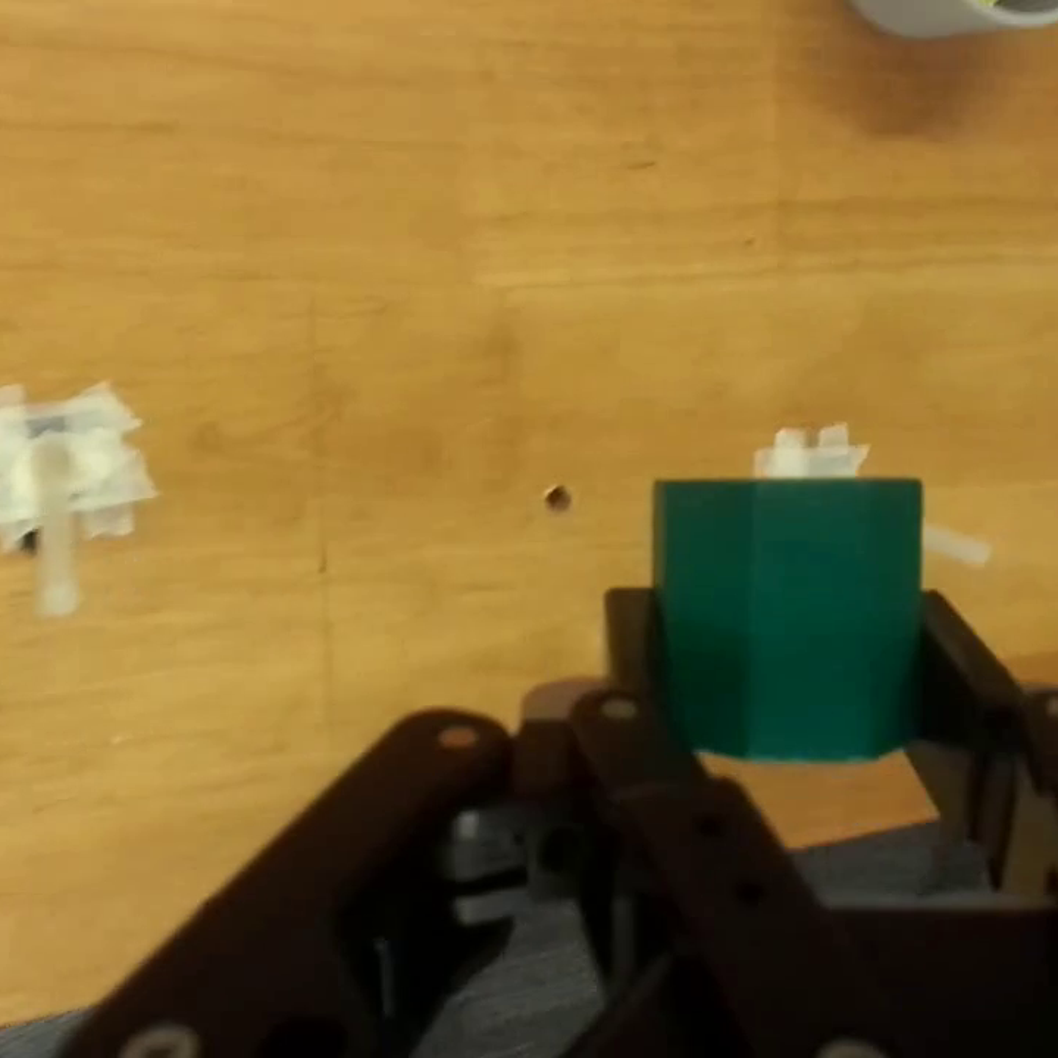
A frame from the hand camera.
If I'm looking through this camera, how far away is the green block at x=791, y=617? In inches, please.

about 5.7 in

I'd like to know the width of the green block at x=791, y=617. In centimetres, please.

about 3.6 cm

